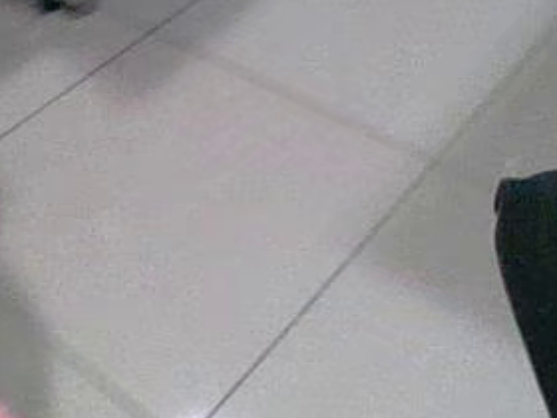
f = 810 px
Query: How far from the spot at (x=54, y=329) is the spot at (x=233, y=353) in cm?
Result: about 22.1 cm
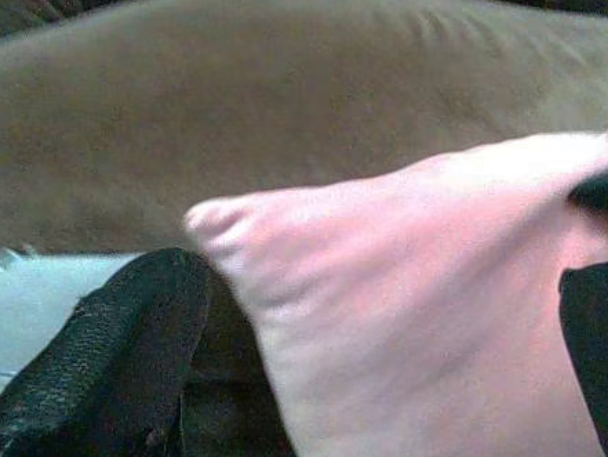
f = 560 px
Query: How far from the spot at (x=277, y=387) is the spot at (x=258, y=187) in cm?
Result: about 11.9 cm
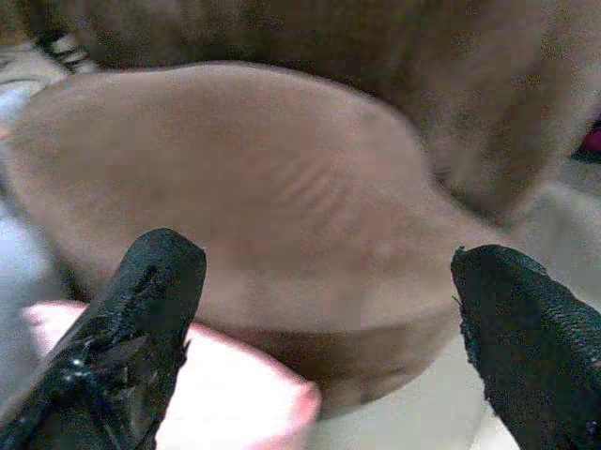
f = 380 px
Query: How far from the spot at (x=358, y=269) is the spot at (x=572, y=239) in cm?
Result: about 86.0 cm
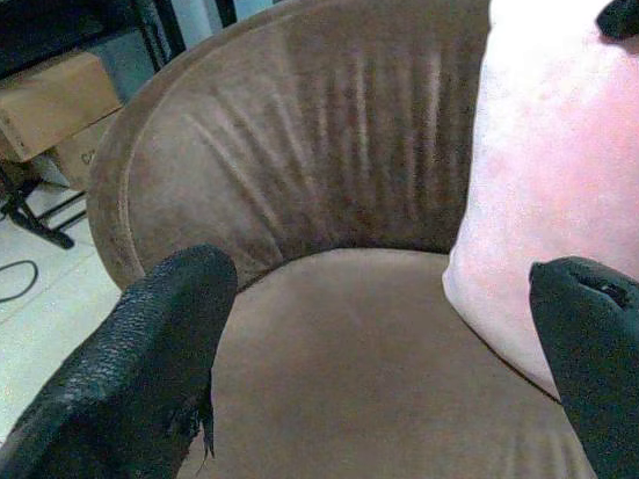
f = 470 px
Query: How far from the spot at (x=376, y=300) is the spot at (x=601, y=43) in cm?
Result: about 38.3 cm
